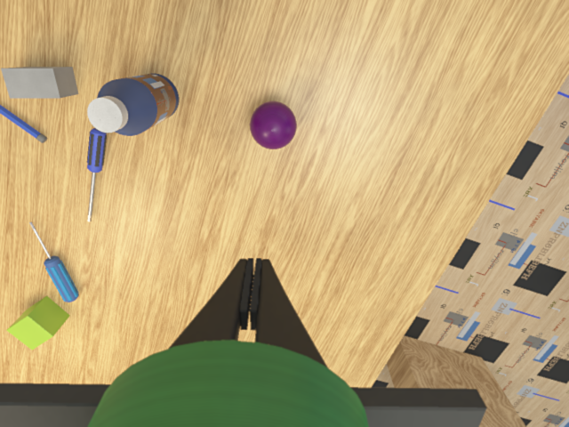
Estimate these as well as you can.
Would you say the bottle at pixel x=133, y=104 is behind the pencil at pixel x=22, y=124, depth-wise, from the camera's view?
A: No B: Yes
A: No

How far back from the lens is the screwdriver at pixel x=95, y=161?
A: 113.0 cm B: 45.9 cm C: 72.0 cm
B: 45.9 cm

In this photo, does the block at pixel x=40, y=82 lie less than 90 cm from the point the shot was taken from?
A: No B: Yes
B: Yes

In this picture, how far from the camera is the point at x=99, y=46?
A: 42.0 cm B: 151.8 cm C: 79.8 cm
A: 42.0 cm

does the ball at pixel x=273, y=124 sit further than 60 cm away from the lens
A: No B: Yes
A: No

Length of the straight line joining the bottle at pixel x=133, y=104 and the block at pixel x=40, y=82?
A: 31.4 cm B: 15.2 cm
B: 15.2 cm

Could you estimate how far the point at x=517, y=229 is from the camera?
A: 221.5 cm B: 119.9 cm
B: 119.9 cm

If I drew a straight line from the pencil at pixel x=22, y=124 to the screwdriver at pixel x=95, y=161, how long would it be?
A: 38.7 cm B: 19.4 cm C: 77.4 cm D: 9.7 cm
D: 9.7 cm

